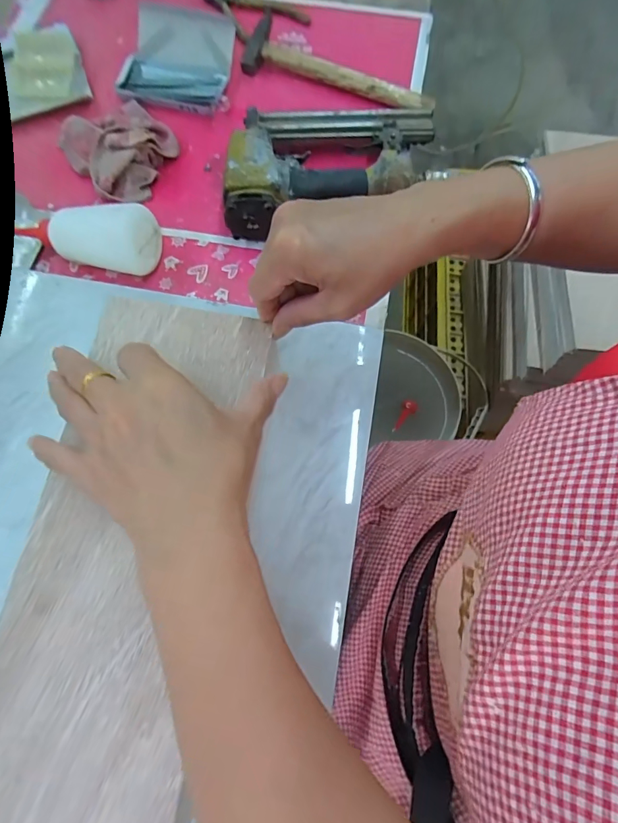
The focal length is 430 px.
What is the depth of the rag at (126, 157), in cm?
48.4
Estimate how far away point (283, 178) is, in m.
0.43
